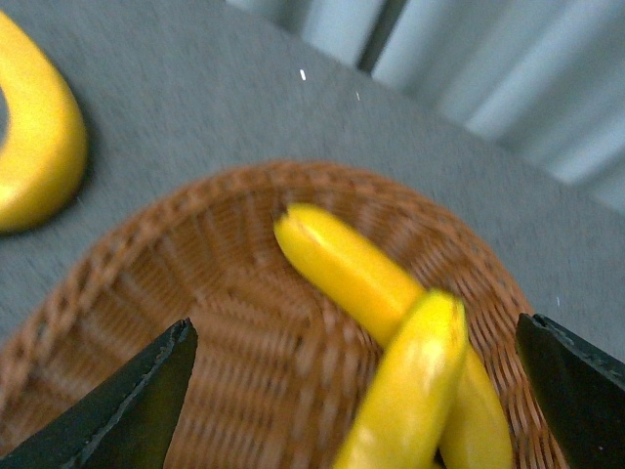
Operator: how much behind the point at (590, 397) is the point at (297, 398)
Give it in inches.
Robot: 5.5 inches
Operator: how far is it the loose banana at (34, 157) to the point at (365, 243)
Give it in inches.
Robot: 7.7 inches
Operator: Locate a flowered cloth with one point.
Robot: I can't find the flowered cloth in this picture.
